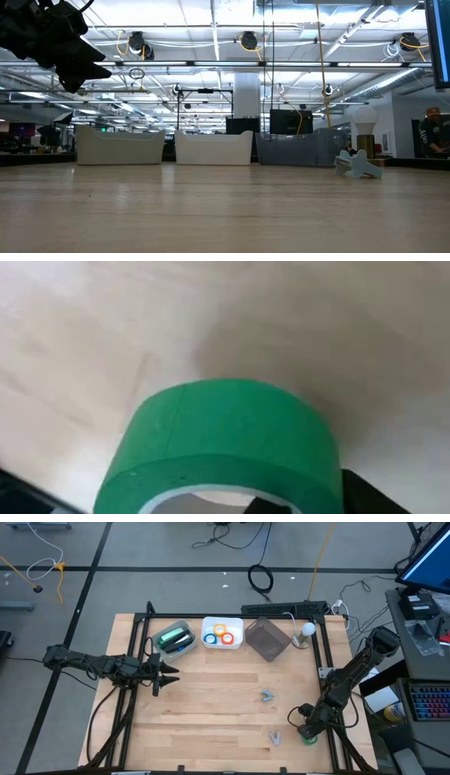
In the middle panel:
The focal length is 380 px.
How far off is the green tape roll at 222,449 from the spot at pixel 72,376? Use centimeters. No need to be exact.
~9 cm
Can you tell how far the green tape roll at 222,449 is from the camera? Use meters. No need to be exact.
The green tape roll at 222,449 sits about 0.08 m away.
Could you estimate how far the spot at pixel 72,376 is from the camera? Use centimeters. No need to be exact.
The camera is 14 cm from the spot at pixel 72,376.
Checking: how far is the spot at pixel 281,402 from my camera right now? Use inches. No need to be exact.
3 in.
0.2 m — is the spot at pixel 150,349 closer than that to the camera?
yes
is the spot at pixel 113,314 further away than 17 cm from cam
no
